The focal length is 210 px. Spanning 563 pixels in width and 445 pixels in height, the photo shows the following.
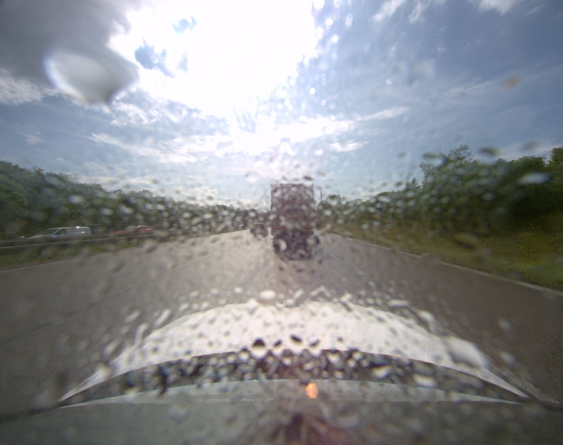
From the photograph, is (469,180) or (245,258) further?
(469,180)

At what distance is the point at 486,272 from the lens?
6.04 m

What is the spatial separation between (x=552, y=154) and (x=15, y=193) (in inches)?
2172

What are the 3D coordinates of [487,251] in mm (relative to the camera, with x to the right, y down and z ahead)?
(11274, 1648, 11744)

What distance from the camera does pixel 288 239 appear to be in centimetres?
1265

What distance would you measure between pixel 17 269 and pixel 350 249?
13.8 metres

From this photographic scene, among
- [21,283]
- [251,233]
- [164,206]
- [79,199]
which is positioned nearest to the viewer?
[21,283]

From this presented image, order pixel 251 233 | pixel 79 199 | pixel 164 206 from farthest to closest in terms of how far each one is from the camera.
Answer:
pixel 164 206 → pixel 79 199 → pixel 251 233

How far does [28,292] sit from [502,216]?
22.8 m

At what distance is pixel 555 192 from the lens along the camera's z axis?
1185cm

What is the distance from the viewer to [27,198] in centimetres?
3468

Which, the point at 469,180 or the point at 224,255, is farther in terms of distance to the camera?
the point at 469,180

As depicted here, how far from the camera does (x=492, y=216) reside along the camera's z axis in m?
13.9

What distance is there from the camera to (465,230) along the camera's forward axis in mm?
15604

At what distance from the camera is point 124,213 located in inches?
2107

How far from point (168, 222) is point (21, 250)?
77.6 metres

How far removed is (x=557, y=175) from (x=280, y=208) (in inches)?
631

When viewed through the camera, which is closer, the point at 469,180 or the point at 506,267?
the point at 506,267

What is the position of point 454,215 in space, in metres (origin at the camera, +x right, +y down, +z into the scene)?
(12.43, -0.43, 15.53)

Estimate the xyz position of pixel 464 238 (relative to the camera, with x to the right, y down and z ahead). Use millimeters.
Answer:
(12262, 1179, 14430)

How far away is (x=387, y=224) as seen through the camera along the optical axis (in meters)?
28.8

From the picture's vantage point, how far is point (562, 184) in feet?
38.8

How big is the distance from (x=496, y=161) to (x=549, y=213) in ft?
17.5
